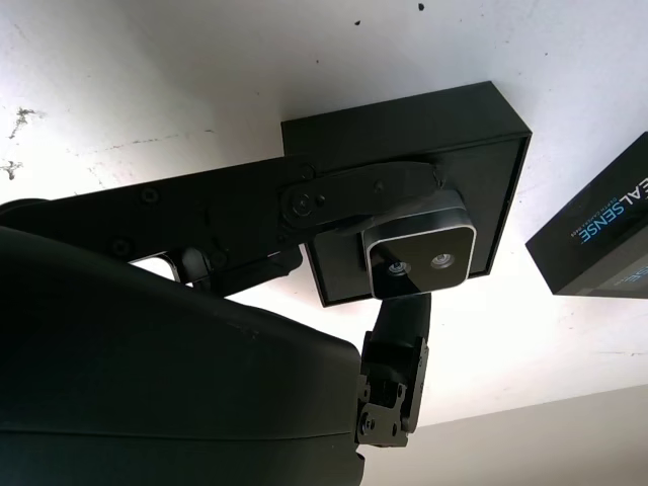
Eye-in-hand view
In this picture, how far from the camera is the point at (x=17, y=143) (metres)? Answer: 0.151 m
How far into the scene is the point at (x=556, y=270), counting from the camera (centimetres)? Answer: 24.1 cm
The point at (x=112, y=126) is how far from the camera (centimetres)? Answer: 15.2 cm
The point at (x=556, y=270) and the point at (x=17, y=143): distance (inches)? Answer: 10.9 in
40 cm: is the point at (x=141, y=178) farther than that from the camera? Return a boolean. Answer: false
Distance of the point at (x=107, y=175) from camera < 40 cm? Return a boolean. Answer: true
